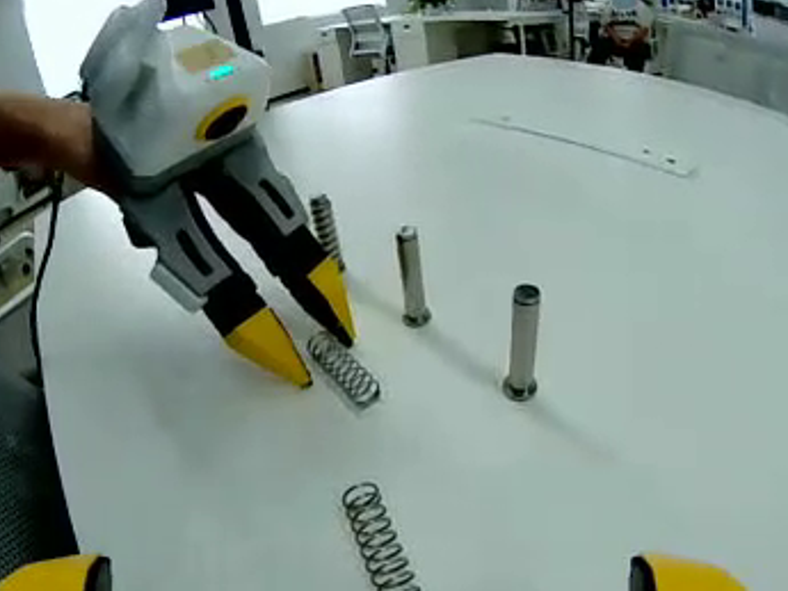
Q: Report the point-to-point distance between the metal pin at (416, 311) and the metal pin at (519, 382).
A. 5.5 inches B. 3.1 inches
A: B. 3.1 inches
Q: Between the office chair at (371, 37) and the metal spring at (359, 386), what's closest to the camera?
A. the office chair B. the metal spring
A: B. the metal spring
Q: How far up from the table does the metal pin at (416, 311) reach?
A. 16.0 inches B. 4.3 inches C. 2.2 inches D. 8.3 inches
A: C. 2.2 inches
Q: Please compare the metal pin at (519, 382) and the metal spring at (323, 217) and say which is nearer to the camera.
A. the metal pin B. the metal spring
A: A. the metal pin
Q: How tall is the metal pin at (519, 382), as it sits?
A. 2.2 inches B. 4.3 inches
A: A. 2.2 inches
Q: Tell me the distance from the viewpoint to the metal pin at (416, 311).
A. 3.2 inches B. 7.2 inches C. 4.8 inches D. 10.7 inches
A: D. 10.7 inches
